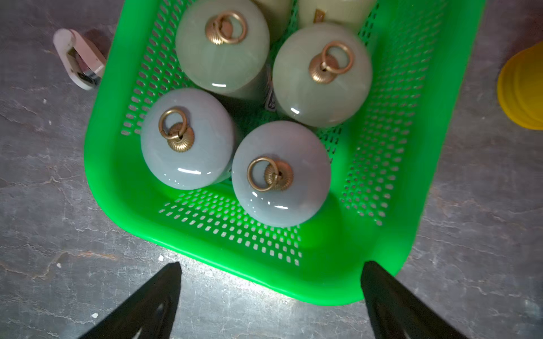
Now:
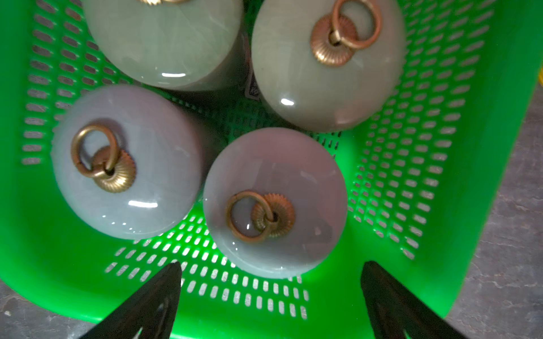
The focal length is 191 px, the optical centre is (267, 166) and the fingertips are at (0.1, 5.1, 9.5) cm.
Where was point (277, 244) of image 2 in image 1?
[279, 195]
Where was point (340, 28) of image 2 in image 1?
[326, 61]
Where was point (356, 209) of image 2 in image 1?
[346, 199]
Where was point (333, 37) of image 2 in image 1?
[322, 66]
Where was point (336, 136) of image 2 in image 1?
[333, 143]
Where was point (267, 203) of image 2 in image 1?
[276, 164]
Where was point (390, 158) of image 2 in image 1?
[369, 164]
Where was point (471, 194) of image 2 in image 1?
[415, 184]
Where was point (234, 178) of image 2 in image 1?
[255, 150]
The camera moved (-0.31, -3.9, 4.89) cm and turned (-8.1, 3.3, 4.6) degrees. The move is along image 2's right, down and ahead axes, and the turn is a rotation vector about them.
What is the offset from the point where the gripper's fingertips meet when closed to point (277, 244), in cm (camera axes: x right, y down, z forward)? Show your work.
In image 1: (279, 195)
Lens distortion: small
Without the rotation = (279, 195) rotated by (8.1, -3.3, -4.6) degrees = (269, 167)
Parallax in y = 167 - 244 = -77 px
Pixels from centre = 167 - 166 = 1 px
Depth = (focal length × move down - pixels from centre × move ahead) / parallax = (191 × (-3.9) - 1 × 4.89) / (-77) = (-744.9 - 4.89) / (-77) = -749.79 / (-77) = 9.7 cm
Right of the camera ≈ 0.5 cm
Down from the camera ≈ 3.7 cm
Offset = (right, down, depth) - fingertips = (0.5, 3.7, 9.7) - (0.1, 5.1, 9.5) = (0.4, -1.4, 0.2) cm
Is that point where the fingertips would close? maybe
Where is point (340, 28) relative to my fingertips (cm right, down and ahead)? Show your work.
In image 1: (326, 61)
Lens distortion: small
Without the rotation = (326, 61) rotated by (8.1, -3.3, -4.6) degrees = (309, 20)
Parallax in x = 309 - 340 = -31 px
Pixels from centre = 309 - 267 = 42 px
Depth = (focal length × move right - pixels from centre × move ahead) / parallax = (191 × (-0.31) - 42 × 4.89) / (-31) = (-59.21 - 205.38) / (-31) = -264.59 / (-31) = 8.5 cm
Right of the camera ≈ 3.3 cm
Down from the camera ≈ -5.8 cm
Offset = (right, down, depth) - fingertips = (3.3, -5.8, 8.5) - (0.1, 5.1, 9.5) = (3.2, -10.9, -1.0) cm
Is that point where the fingertips would close? no
